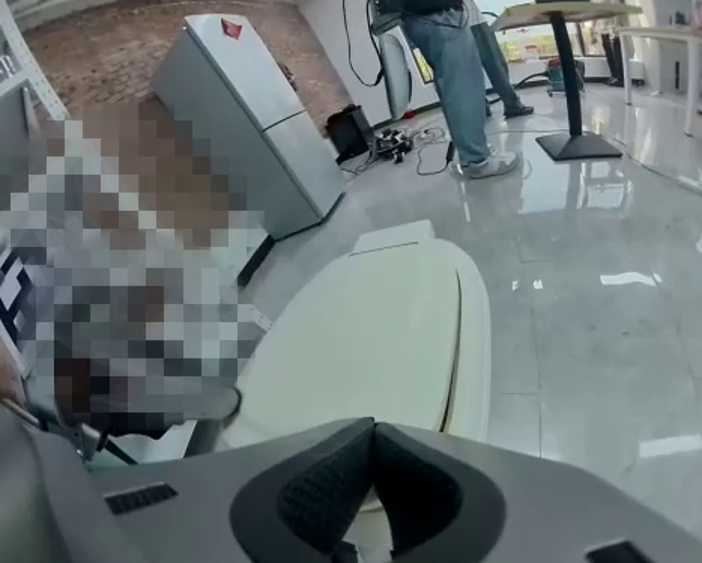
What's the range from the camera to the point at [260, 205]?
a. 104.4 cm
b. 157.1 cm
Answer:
b
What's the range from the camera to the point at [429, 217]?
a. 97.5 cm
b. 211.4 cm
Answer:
a
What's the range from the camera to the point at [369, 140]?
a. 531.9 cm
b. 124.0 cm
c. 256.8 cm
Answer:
c
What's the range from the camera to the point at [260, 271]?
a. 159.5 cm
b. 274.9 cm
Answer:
a
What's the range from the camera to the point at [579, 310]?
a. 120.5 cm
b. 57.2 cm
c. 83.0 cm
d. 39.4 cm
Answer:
d
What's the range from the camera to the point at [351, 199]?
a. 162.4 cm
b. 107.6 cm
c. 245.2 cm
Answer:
a
